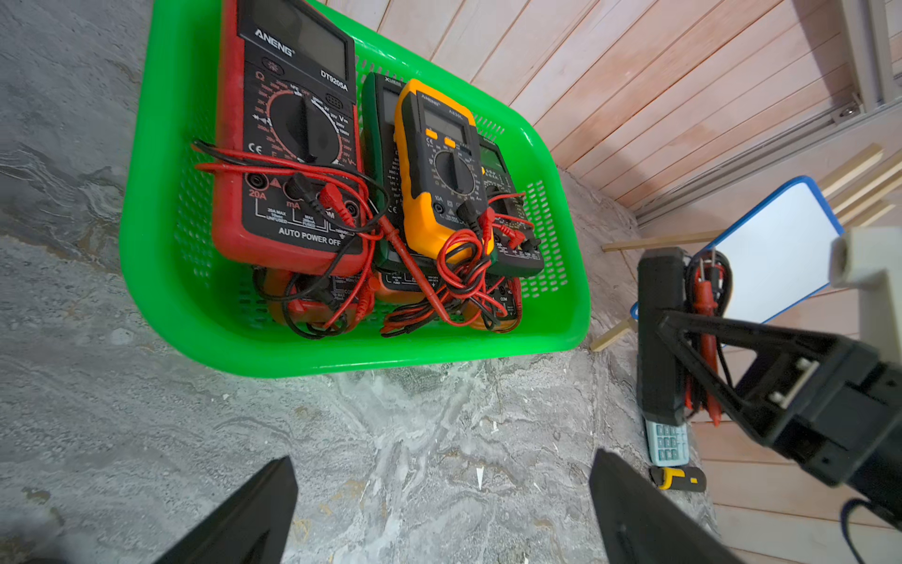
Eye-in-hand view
Operator: In terms of horizontal position, does the gripper sit left of the basket near [205, 312]? (yes/no)
Robot: no
Operator: In the picture, would the red multimeter near [286, 112] be moved right or left to get to the yellow multimeter near [437, 136]?
Robot: right
Operator: Looking at the yellow multimeter near [437, 136], would the basket near [205, 312] have to come closer to the camera or go farther from it to end up there?
Robot: farther
Operator: To place the black multimeter near [521, 261] at the red multimeter near [286, 112], which direction across the image would it travel, left or right?
Robot: left
Operator: Which vertical image direction gets the gripper lined up with the yellow multimeter near [437, 136]?
Robot: up
Operator: is the black multimeter near [521, 261] closer to the camera than the basket near [205, 312] or farther? one word please
Robot: farther
Operator: Will moving the gripper forward by 30 cm overshoot the red multimeter near [286, 112] at the fingertips? (yes/no)
Robot: yes
